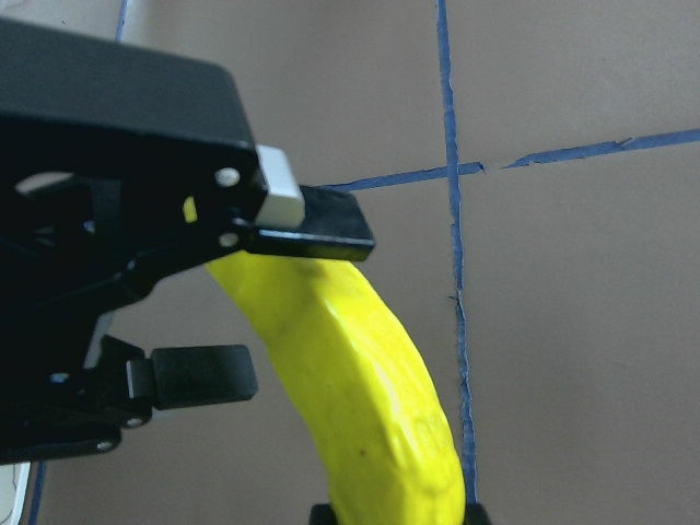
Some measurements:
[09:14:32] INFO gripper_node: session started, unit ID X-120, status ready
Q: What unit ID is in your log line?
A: X-120
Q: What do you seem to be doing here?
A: Gripping a banana
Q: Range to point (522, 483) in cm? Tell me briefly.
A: Close to 34.3 cm.
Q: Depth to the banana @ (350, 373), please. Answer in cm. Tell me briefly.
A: 12.9 cm or so.
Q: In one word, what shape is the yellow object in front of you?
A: Curved
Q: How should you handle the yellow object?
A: Hold it gently around the middle so you don't squash or dent it.
